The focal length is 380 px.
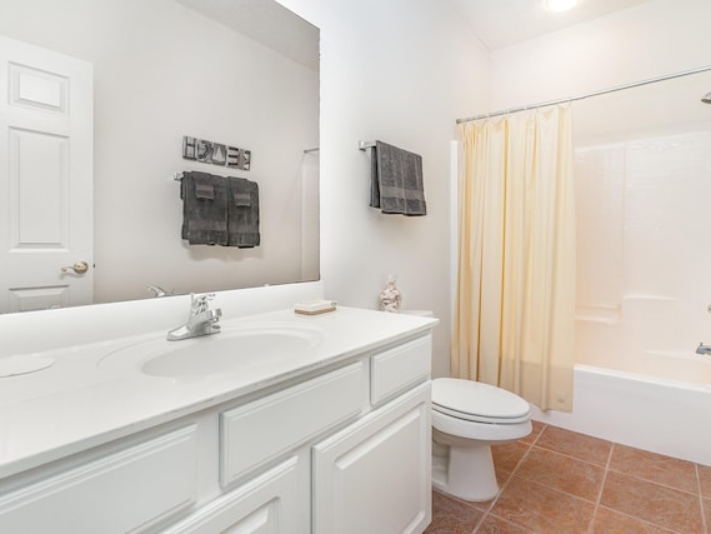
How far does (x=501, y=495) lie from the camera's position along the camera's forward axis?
1637 millimetres

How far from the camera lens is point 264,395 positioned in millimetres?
753

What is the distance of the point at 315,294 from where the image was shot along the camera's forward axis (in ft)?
5.13

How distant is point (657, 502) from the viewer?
158cm

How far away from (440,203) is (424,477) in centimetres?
160

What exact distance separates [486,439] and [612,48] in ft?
8.74

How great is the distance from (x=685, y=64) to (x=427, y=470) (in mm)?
2845

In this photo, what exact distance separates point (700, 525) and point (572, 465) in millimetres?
484

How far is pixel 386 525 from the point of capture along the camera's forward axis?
112 centimetres

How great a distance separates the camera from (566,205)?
7.07 ft

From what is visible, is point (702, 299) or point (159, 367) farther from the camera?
point (702, 299)

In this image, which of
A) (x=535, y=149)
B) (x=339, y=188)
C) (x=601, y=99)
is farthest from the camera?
(x=601, y=99)

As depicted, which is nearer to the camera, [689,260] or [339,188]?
[339,188]

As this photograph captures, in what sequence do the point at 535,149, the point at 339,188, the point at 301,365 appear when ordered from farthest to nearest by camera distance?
1. the point at 535,149
2. the point at 339,188
3. the point at 301,365

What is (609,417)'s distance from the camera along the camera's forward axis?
6.84ft

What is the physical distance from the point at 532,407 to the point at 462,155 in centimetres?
162

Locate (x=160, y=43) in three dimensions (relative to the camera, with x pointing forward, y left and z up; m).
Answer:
(1.10, 0.56, 0.64)

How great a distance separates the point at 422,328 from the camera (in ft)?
4.08

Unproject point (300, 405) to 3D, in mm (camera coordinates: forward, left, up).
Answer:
(825, 118, -299)

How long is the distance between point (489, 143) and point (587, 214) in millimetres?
989

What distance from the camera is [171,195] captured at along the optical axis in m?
1.13

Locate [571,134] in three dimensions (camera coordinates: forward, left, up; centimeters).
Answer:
(213, -120, 74)

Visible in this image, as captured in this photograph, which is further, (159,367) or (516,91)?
(516,91)
